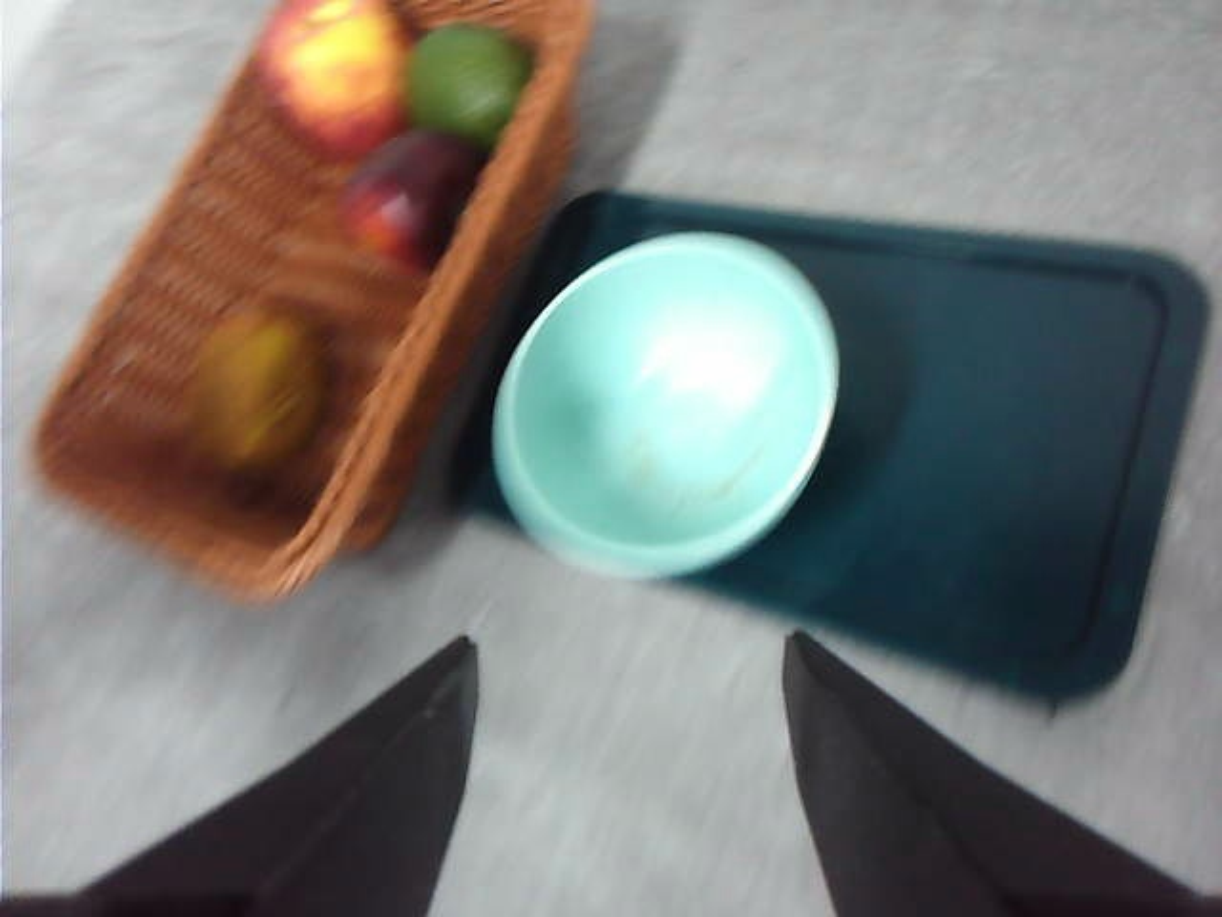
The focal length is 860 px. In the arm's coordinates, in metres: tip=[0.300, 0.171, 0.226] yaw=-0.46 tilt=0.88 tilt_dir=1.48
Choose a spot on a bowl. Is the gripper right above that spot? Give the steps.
Bowl: at (667, 402)
Going straight down, the gripper lands at: (863, 776)
Gap right in the picture ≈ -0.061 m
Gap up in the picture ≈ 0.145 m
Picture right, in the arm's axes = (cos(yaw), sin(yaw)) = (cos(-0.46), sin(-0.46)) = (0.896, -0.444)
Picture up, in the arm's axes = (-sin(yaw), cos(yaw)) = (0.444, 0.896)
Move = gap right × picture right + gap up × picture up = -0.061 × (0.896, -0.444) + 0.145 × (0.444, 0.896) = (0.010, 0.157) m
New position = tip + move = (0.300, 0.171) + (0.010, 0.157) = (0.310, 0.328) m
Length of the move = √(0.010² + 0.157²) = 0.157 m
Lined up (within 0.02 m)? 0.157 ≥ 0.02, so no
